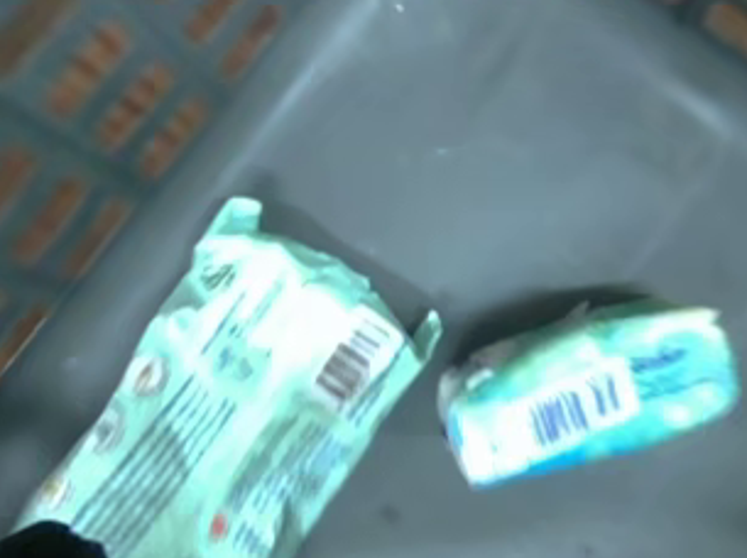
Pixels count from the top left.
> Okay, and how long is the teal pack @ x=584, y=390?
0.075 m
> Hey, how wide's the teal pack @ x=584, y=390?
0.036 m
